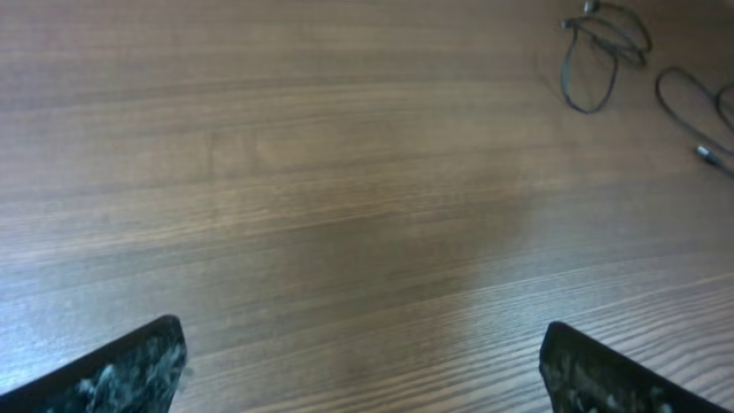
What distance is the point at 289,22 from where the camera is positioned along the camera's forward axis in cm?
41.8

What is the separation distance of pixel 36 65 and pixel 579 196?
0.53 metres

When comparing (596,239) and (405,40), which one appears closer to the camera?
(596,239)

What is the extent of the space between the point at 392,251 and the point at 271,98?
0.19 m

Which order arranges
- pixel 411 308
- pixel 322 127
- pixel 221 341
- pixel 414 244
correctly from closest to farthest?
1. pixel 221 341
2. pixel 411 308
3. pixel 414 244
4. pixel 322 127

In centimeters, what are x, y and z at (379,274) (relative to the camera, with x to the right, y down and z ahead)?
(0.9, 5.3, 29.5)

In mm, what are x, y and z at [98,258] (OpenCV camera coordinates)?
(-188, 36, 257)

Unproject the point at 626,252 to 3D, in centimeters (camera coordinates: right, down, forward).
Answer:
(25.4, 4.4, 36.1)

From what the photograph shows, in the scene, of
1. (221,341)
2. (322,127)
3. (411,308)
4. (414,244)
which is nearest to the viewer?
(221,341)

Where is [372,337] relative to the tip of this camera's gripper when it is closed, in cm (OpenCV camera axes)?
(0.4, 6.1, 17.6)

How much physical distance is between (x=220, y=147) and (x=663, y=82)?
1.978 feet

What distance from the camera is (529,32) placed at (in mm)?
514

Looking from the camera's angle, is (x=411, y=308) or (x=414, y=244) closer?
(x=411, y=308)

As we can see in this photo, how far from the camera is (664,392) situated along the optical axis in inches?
2.38

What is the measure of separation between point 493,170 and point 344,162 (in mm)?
153

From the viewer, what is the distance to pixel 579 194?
38.4 centimetres

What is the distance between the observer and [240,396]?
0.24 metres

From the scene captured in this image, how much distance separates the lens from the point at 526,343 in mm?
294

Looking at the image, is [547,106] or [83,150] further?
[547,106]

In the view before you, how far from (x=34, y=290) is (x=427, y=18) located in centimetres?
48.3

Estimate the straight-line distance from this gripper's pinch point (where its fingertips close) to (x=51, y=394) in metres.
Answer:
0.06

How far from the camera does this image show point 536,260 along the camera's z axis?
13.12 inches

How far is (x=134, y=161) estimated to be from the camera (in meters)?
0.30

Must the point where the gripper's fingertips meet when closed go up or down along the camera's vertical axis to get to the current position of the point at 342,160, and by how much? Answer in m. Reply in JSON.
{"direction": "up", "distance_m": 0.077}

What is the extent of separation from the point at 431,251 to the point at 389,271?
0.140 ft

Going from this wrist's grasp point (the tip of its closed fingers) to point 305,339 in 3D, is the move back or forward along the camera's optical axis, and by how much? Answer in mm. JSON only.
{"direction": "forward", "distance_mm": 166}

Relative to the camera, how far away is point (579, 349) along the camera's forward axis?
0.262 feet
